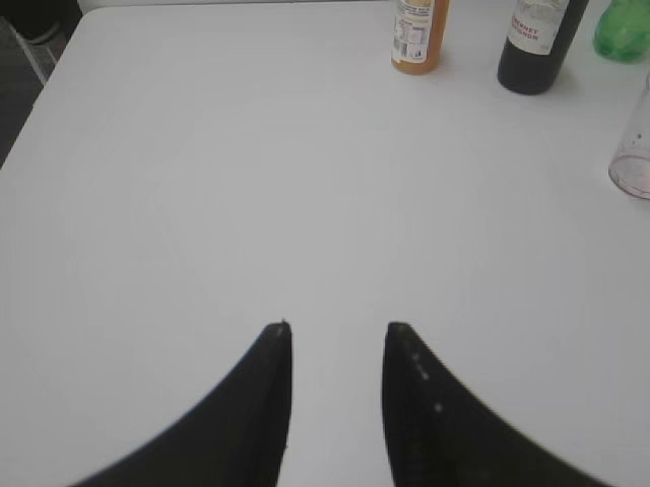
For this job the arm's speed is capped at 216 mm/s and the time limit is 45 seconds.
(1) Figure out the depth difference between the spot at pixel (492, 265) and the closer spot at pixel (258, 467)
[centimeters] Round it.
Solution: 31
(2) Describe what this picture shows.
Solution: Two dark gripper fingers reach over a mostly empty white table, with an orange-brown bottle, a dark bottle, a green object and a clear container partly in view toward the top and right.
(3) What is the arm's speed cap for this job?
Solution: 216 mm/s
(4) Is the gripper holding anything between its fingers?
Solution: No, nothing is between them.
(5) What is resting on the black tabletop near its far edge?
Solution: The tabletop is white, not black; bottles stand near its far edge.
